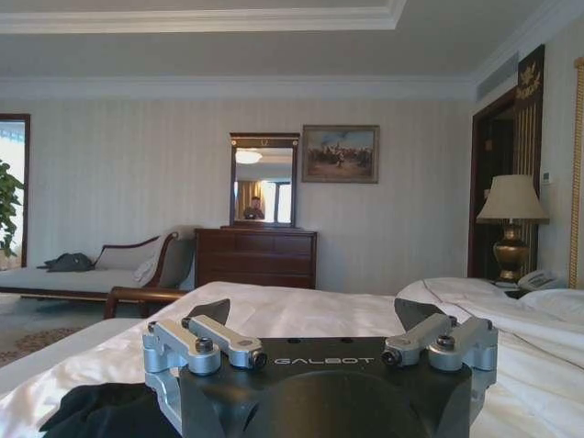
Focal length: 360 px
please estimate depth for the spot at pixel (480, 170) Its depth is about 333 centimetres.
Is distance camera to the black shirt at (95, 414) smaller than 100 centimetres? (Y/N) Y.
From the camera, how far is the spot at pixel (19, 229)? Roughly 401 centimetres.
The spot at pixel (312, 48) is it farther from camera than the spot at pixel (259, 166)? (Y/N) N.
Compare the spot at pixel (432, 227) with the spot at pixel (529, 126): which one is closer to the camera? Should be the spot at pixel (529, 126).
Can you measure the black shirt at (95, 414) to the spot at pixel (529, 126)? About 292 centimetres apart.
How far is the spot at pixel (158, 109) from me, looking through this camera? That's 373 centimetres.
